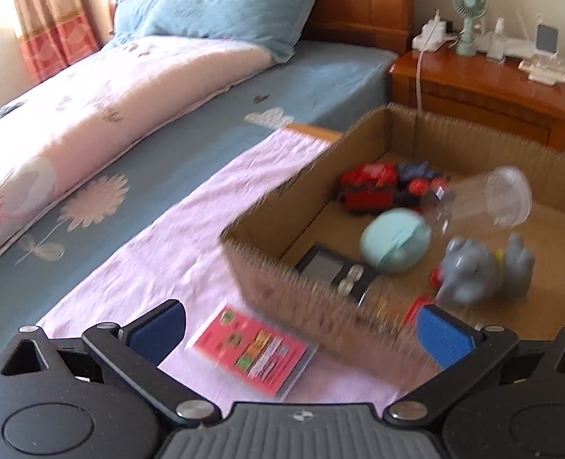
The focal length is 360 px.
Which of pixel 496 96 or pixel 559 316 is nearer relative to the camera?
pixel 559 316

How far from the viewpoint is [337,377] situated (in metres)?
0.236

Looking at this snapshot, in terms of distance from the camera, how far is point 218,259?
1.096 ft

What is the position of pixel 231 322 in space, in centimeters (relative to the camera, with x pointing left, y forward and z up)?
(3.9, 27.0, -7.1)

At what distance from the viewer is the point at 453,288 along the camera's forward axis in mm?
214

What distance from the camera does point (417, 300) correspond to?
9.74 inches

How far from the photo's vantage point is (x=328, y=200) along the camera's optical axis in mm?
337

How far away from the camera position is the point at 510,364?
0.235 ft

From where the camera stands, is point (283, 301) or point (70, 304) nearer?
point (283, 301)

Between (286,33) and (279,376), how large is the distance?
92.9cm

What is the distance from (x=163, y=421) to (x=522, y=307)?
0.266 m

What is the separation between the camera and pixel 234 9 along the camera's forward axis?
908 millimetres

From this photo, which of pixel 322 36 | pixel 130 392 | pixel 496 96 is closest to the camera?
pixel 130 392

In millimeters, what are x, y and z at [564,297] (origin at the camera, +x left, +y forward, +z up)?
(-224, 220, -56)

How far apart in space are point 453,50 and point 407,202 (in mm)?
828

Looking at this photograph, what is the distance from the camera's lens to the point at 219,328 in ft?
0.879

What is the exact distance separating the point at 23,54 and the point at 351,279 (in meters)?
2.845

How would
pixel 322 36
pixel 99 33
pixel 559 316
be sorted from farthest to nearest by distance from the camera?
pixel 99 33
pixel 322 36
pixel 559 316

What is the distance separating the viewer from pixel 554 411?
0.044m

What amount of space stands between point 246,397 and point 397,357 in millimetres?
111

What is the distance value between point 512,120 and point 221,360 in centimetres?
80.6

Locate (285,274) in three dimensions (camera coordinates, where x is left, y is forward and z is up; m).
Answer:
(-0.002, 0.213, -0.027)

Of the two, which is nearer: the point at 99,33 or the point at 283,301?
the point at 283,301
